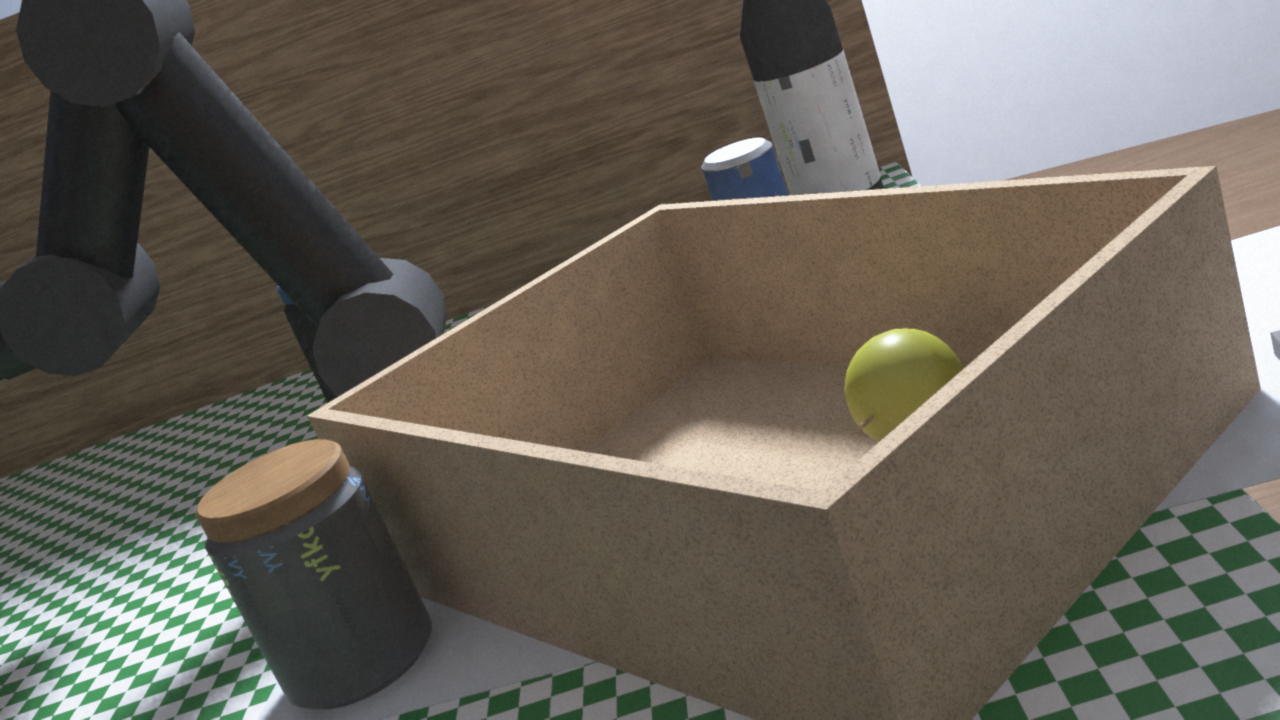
Find which of the jar near (315, 574) and the spot at (525, 268) lies farther from the camera. The spot at (525, 268) is more distant.
Next, the distance between the spot at (67, 336) and the jar near (315, 574). That's roughly 35.3 cm.
The spot at (455, 312): more than 170 cm from the lens or not? Nope
What's the distance to the spot at (909, 365) from the camera position? Estimated at 67.1 cm.
the spot at (44, 314) or the spot at (903, 337) nearer to camera Looks like the spot at (903, 337).
